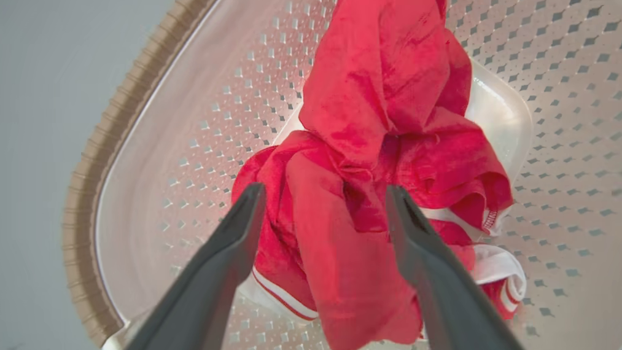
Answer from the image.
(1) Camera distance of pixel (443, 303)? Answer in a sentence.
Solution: From the viewpoint of this photo, pixel (443, 303) is 67 mm away.
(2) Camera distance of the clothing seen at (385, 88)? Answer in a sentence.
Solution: From the viewpoint of this photo, the clothing seen at (385, 88) is 186 mm away.
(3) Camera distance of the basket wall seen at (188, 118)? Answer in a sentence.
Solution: From the viewpoint of this photo, the basket wall seen at (188, 118) is 160 mm away.
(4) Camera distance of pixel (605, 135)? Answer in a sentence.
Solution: From the viewpoint of this photo, pixel (605, 135) is 185 mm away.
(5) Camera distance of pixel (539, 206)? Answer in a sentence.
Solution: From the viewpoint of this photo, pixel (539, 206) is 218 mm away.
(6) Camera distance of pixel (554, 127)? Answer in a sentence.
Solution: From the viewpoint of this photo, pixel (554, 127) is 230 mm away.
